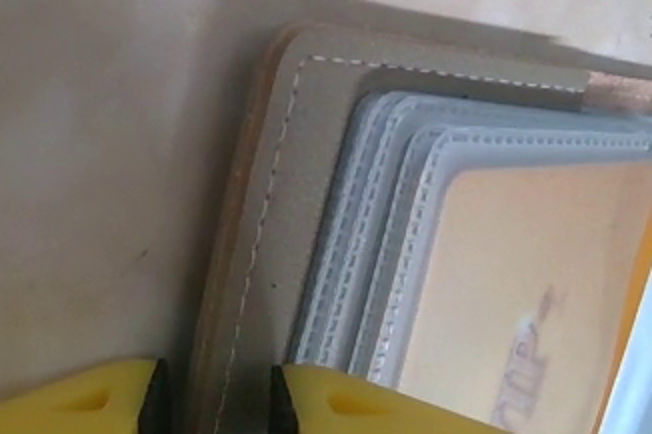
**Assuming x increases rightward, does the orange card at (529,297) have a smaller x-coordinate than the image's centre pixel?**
No

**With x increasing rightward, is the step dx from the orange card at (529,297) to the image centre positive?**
No

